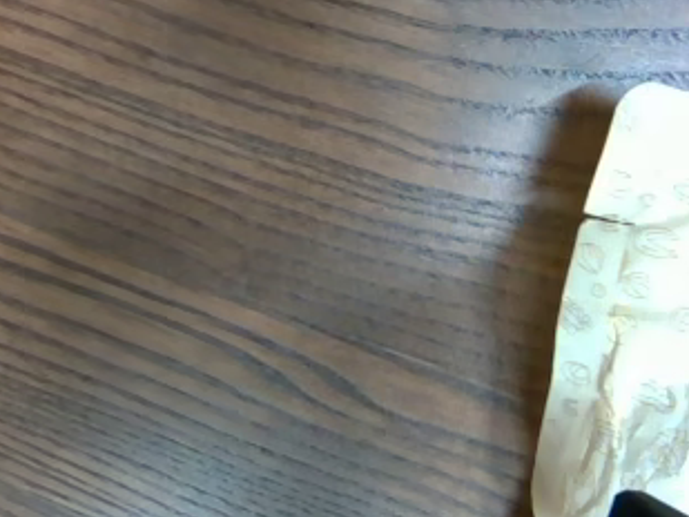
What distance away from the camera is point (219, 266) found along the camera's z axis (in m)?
0.175

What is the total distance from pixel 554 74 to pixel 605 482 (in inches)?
3.38

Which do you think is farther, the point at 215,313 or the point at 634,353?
the point at 215,313

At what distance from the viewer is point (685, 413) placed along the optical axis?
0.135 meters

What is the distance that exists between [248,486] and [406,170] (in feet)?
0.292

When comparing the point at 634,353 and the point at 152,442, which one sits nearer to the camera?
the point at 634,353

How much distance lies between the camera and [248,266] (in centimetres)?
17.5

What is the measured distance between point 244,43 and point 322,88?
21 millimetres

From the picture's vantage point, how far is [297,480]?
0.183 meters

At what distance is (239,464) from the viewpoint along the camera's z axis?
18.3 cm

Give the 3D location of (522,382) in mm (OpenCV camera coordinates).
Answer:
(41, 29, 178)

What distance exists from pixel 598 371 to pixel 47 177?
0.131 m

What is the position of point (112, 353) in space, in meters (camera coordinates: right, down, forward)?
(-0.060, 0.024, 0.180)

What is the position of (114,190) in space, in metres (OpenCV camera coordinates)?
(-0.057, -0.017, 0.173)

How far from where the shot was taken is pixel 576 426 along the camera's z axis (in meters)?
0.143

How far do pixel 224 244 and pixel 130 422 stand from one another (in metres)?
0.054

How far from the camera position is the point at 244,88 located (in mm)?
169

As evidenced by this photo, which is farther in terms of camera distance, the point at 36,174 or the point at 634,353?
the point at 36,174

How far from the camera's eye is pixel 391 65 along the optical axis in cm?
16.7

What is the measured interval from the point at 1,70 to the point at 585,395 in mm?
151

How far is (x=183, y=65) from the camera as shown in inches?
6.63
